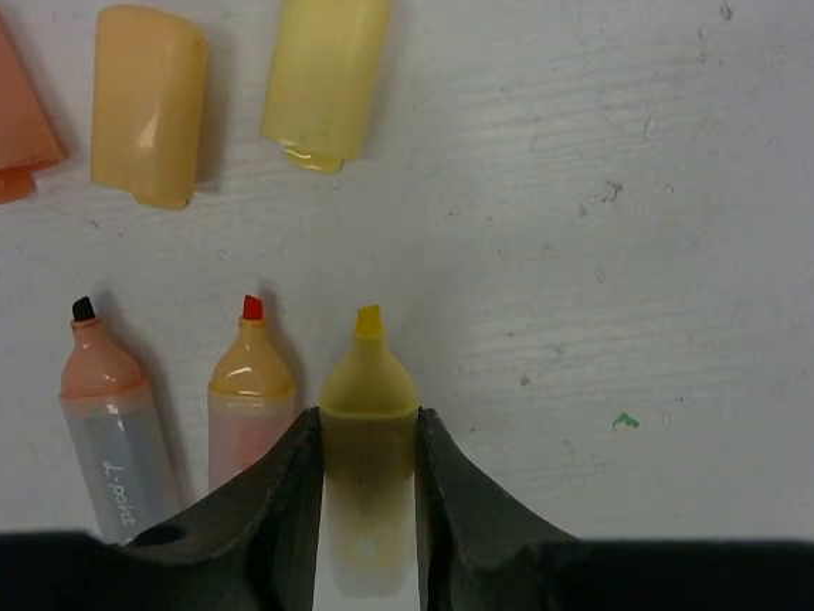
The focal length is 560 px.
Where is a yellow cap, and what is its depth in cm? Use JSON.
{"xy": [326, 55], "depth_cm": 11.9}
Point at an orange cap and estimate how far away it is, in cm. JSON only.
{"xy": [2, 139], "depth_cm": 12.4}
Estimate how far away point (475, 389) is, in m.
0.162
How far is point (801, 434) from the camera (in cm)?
16.8
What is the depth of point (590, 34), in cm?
13.4
